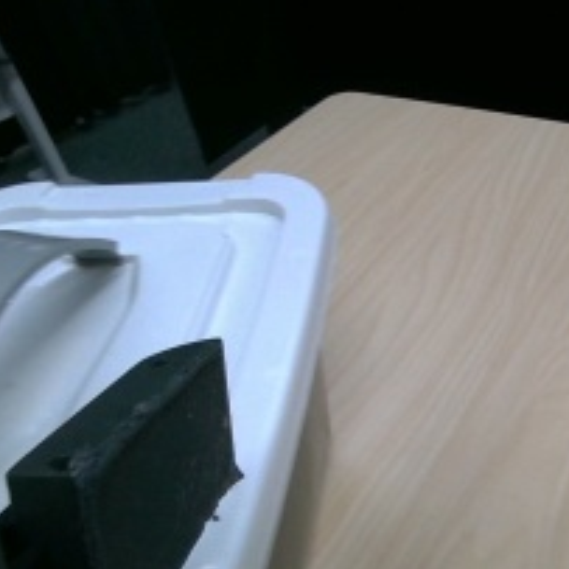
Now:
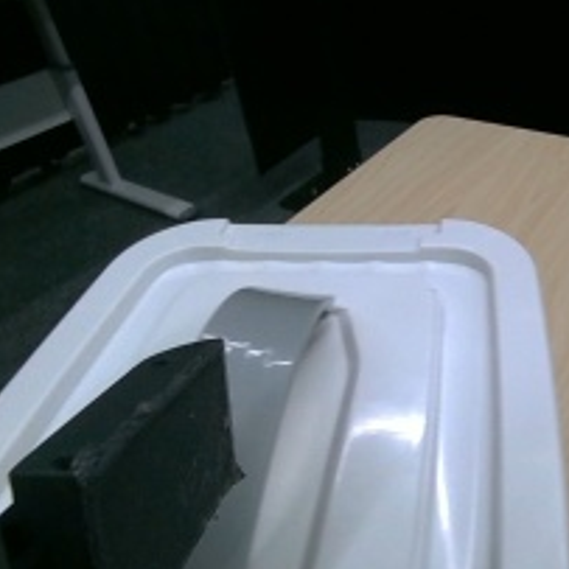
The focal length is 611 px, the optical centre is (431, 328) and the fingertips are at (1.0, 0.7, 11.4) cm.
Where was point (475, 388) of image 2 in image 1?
[241, 319]
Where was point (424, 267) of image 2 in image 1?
[229, 217]
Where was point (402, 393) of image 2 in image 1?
[167, 326]
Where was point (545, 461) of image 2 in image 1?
[277, 376]
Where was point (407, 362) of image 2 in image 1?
[180, 300]
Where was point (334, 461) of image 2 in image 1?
[87, 386]
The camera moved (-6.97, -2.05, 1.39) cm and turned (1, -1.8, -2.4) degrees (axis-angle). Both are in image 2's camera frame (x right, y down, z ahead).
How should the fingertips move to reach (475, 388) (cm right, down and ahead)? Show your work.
In image 1: (241, 319)
Lens distortion: small
Without the rotation = (241, 319) rotated by (-1, 1.8, 2.4) degrees = (262, 322)
Shift in x = 262 - 475 = -213 px
Pixels from centre = 262 - 431 = -169 px
Depth = (focal length * move right - pixels from centre * move ahead) / shift = (611 * (-6.97) - (-169) * 1.39) / (-213) = (-4258.67 - (-234.91)) / (-213) = -4023.76 / (-213) = 18.9 cm
Right of the camera = (x - centre x) * depth / focal length = (475 - 431) * 18.9 / 611 = 1.4 cm
Down from the camera = (y - centre y) * depth / focal length = (388 - 328) * 18.9 / 611 = 1.9 cm
From the fingertips = (right, down, depth) - fingertips = (1.4, 1.9, 18.9) - (1.0, 0.7, 11.4) = (0.4, 1.2, 7.5) cm
Between the fingers? no
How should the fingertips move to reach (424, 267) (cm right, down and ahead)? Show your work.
In image 1: (229, 217)
Lens distortion: small
Without the rotation = (229, 217) rotated by (-1, 1.8, 2.4) degrees = (255, 221)
Shift in x = 255 - 424 = -169 px
Pixels from centre = 255 - 431 = -176 px
Depth = (focal length * move right - pixels from centre * move ahead) / shift = (611 * (-6.97) - (-176) * 1.39) / (-169) = (-4258.67 - (-244.64)) / (-169) = -4014.03 / (-169) = 23.8 cm
Right of the camera = (x - centre x) * depth / focal length = (424 - 431) * 23.8 / 611 = -0.3 cm
Down from the camera = (y - centre y) * depth / focal length = (267 - 328) * 23.8 / 611 = -2.4 cm
From the fingertips = (right, down, depth) - fingertips = (-0.3, -2.4, 23.8) - (1.0, 0.7, 11.4) = (-1.3, -3.1, 12.4) cm
Between the fingers? no
